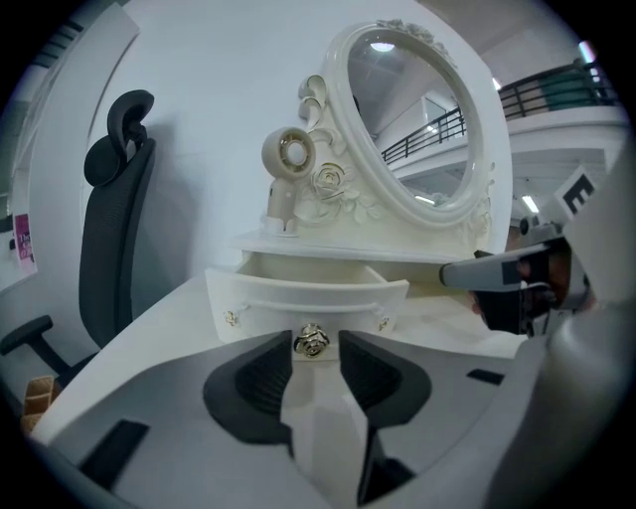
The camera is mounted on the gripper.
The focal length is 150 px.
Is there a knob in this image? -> Yes
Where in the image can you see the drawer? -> column 307, row 293
